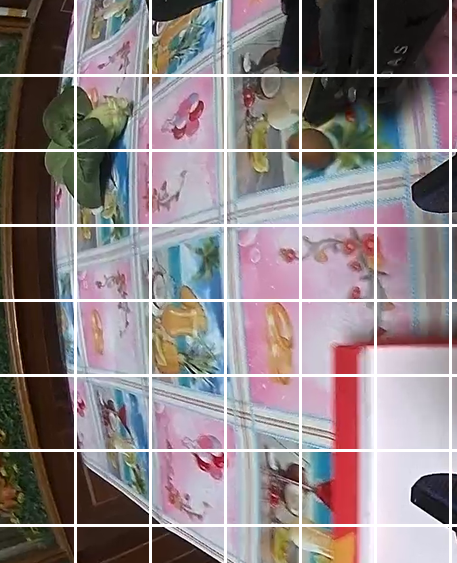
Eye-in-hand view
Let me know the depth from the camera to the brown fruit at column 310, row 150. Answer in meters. About 0.22 meters.
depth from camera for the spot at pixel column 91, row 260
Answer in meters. About 0.49 meters.
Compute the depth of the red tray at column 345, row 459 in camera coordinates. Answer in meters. About 0.20 meters.
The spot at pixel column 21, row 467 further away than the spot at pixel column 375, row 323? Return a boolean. True
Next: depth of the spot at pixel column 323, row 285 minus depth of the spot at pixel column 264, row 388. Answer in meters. About -0.04 meters.
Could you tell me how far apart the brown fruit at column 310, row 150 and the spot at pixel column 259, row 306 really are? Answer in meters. About 0.11 meters.
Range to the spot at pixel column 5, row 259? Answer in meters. About 1.12 meters.
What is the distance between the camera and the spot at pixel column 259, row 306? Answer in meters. About 0.28 meters.
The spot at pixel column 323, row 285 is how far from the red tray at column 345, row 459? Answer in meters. About 0.10 meters.
